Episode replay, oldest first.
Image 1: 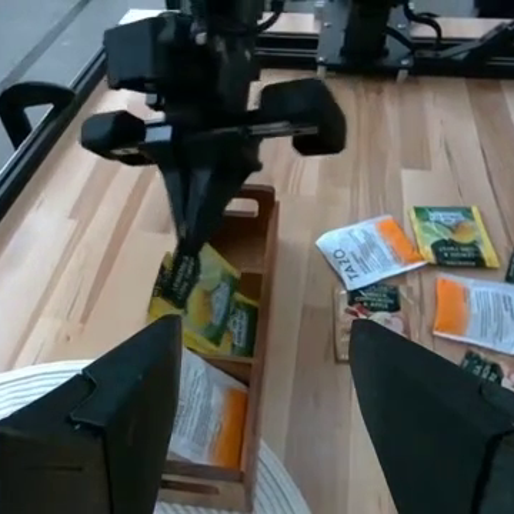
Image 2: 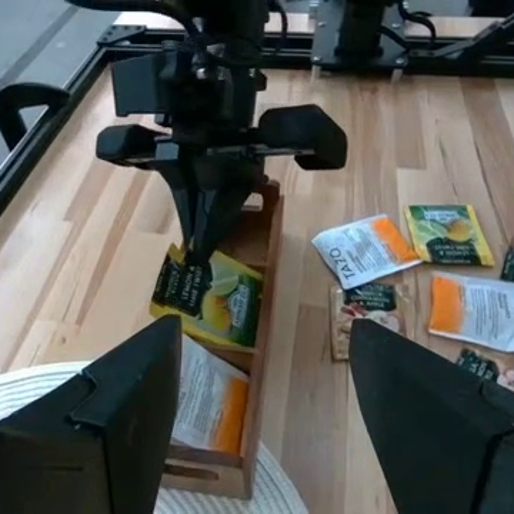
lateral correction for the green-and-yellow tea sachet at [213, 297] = 1.0 in left.
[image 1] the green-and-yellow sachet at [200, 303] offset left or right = 1.3 in left.
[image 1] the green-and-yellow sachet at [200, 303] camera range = 13.0 in.
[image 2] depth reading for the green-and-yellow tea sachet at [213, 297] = 13.4 in.
